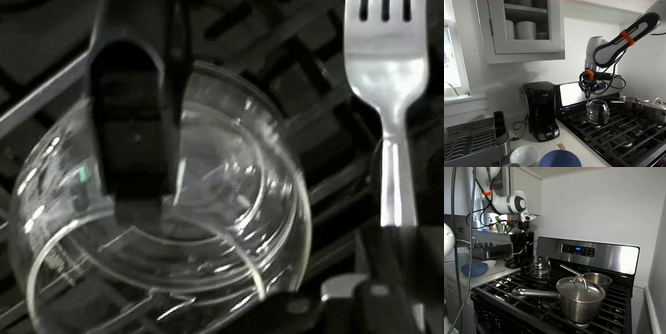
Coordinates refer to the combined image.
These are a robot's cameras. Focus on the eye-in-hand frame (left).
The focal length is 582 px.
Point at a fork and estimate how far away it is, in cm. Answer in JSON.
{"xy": [387, 57], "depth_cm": 18.3}
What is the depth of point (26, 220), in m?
0.284
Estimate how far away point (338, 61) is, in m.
0.383
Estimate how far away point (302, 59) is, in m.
0.380
